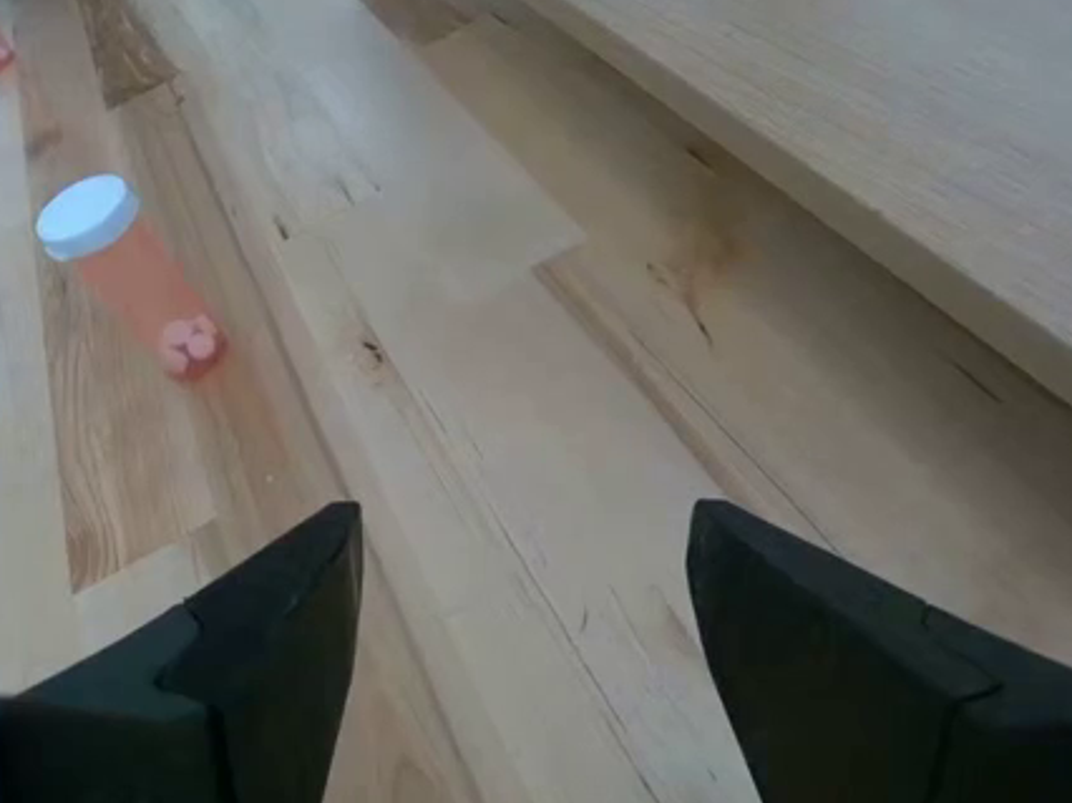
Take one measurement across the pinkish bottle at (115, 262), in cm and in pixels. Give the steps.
Real span ≈ 6.6 cm
Edge pixels: (69, 188), (187, 378)
Apparent span = √((187 - 69)² + (378 - 188)²) = 224 px
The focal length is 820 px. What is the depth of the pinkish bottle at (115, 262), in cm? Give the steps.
Distance = focal length · real span / apparent span = 820 · 6.6 / 224 = 24.2 cm
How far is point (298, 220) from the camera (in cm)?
29.6
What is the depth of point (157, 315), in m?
0.25
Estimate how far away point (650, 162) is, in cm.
26.3
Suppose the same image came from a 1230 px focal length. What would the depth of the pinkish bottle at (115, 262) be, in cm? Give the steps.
Distance = focal length · real span / apparent span = 1230 · 6.6 / 224 = 36.2 cm
